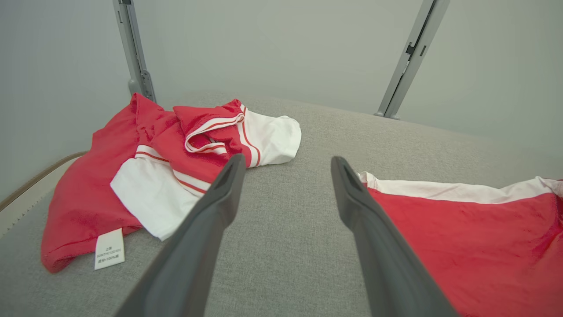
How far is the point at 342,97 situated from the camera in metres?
0.839

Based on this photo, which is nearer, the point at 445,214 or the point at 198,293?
the point at 198,293

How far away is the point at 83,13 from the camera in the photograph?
53.8 centimetres

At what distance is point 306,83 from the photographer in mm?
826

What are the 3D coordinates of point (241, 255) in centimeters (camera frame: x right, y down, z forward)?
(-3.9, 10.4, 21.2)

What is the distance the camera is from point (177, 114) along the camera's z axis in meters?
0.302

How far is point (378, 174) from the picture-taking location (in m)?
0.318

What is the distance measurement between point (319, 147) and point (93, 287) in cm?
31.6

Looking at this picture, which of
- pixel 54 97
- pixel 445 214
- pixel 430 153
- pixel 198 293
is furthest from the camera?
pixel 54 97

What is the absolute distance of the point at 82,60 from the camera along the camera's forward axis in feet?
1.846

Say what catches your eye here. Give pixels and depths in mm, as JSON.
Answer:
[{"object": "shorts", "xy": [474, 246], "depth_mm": 237}]

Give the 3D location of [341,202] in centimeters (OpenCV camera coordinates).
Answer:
(2.5, 2.1, 8.8)

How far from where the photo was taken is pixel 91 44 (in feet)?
1.907

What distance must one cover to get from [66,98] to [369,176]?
2.453 feet

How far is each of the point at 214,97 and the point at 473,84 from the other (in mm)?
883

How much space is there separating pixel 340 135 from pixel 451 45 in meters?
0.631

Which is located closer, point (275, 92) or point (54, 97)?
point (54, 97)

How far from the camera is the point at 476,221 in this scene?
26.3 centimetres
